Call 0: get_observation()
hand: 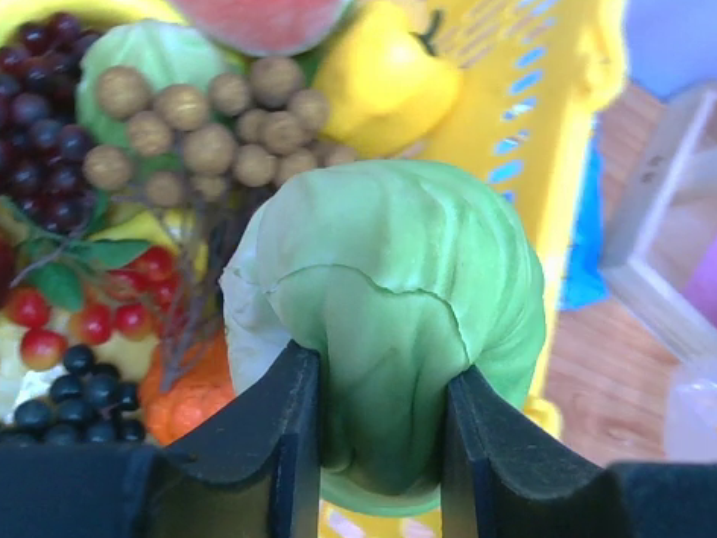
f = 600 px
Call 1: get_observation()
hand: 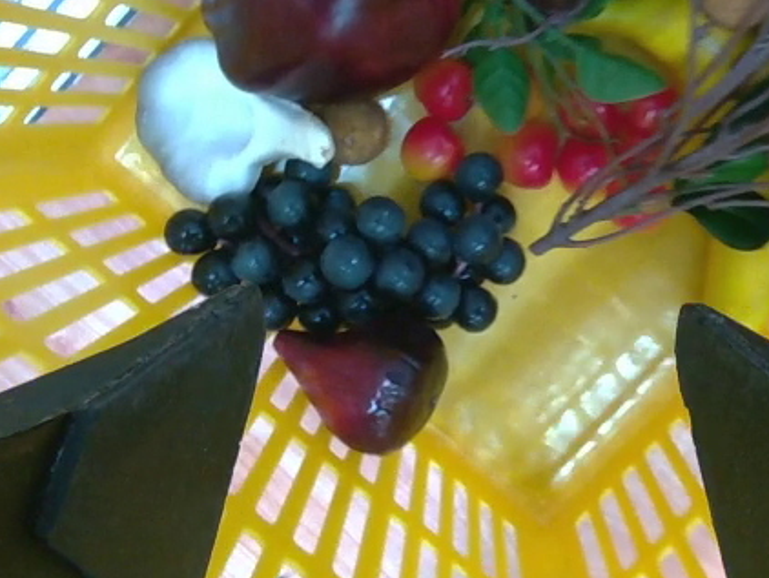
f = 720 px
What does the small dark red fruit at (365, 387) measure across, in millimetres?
Maybe 50 mm.
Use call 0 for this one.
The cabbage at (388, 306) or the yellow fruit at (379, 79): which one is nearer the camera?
The cabbage sits closer.
